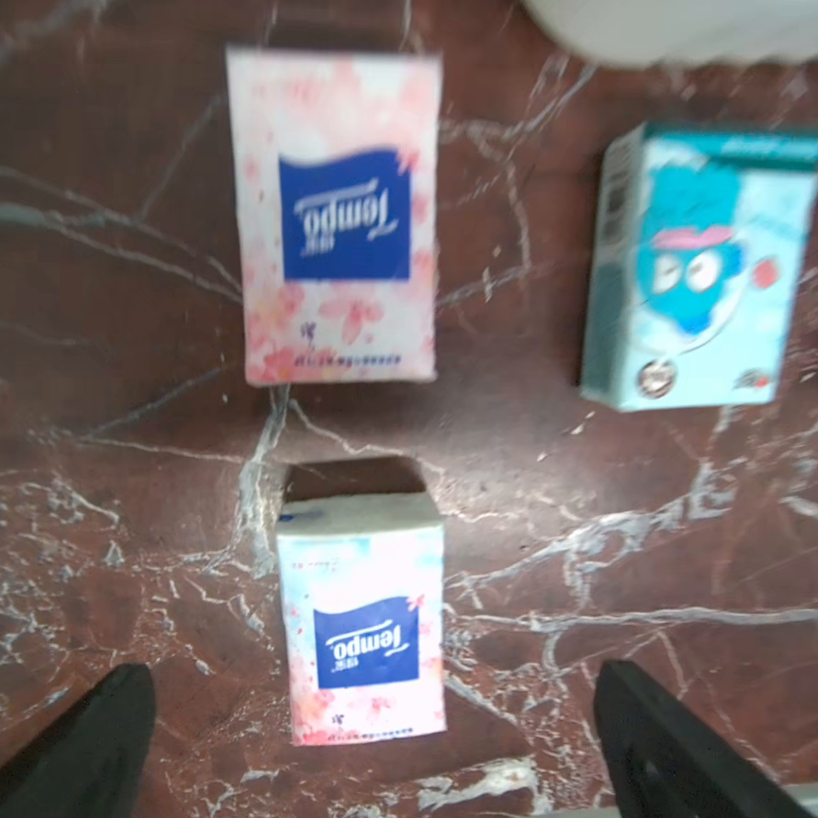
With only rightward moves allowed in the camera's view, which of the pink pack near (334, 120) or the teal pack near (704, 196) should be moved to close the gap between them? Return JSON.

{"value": "the pink pack"}

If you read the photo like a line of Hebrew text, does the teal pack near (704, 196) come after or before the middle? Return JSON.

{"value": "before"}

